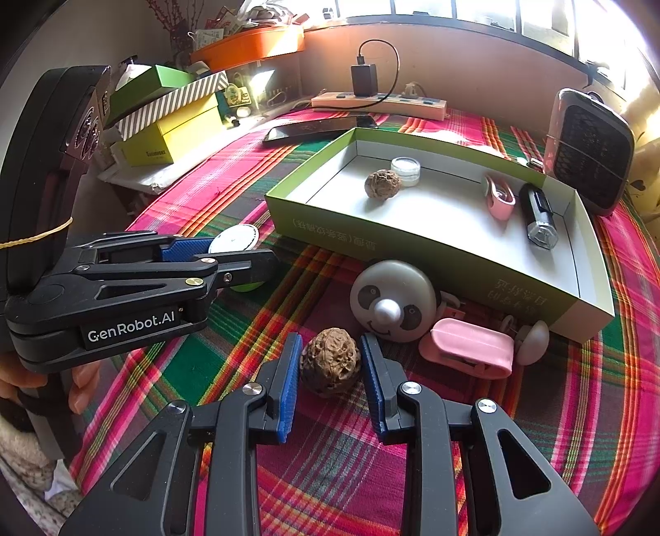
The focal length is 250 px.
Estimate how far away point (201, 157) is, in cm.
35.9
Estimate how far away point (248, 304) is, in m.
0.157
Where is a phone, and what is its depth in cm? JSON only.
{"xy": [321, 129], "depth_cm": 30.7}
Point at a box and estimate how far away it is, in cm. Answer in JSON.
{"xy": [438, 226], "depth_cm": 17.6}
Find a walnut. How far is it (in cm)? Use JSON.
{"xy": [331, 358], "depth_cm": 10.1}
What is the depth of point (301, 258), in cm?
17.4
